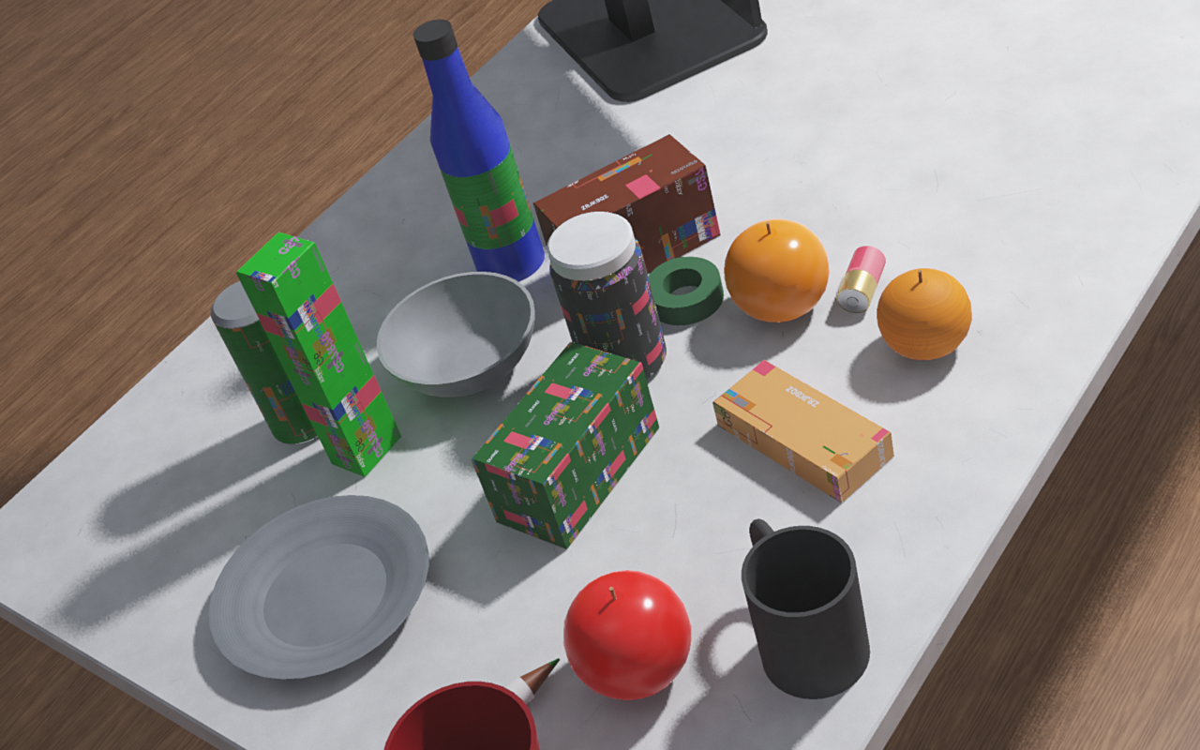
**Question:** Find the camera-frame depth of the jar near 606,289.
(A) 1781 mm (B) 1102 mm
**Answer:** (B) 1102 mm

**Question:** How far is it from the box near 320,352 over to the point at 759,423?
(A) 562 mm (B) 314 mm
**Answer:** (B) 314 mm

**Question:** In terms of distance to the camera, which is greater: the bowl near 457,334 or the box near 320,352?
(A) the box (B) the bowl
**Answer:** (B) the bowl

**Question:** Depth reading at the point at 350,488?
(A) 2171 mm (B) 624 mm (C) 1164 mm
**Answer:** (C) 1164 mm

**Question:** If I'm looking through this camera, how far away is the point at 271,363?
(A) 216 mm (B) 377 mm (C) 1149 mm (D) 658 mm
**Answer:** (C) 1149 mm

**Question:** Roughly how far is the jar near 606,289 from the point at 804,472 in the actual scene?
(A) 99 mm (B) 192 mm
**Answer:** (B) 192 mm

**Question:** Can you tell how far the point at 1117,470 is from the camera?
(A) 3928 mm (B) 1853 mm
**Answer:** (B) 1853 mm

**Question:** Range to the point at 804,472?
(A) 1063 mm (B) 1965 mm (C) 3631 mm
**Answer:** (A) 1063 mm

